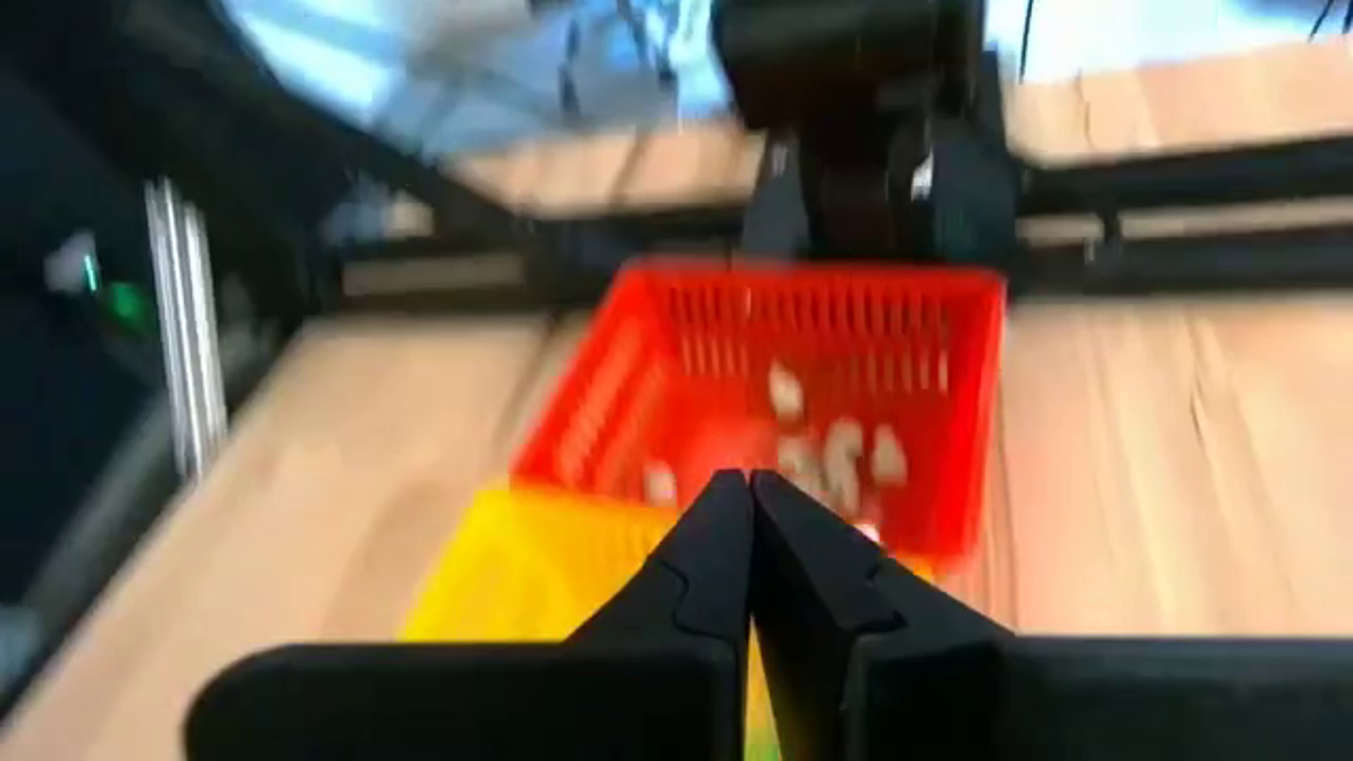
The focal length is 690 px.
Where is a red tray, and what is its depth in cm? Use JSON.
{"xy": [880, 330], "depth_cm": 26.8}
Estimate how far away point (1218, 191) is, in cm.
29.0
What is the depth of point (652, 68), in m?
2.319
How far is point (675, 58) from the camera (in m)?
2.328
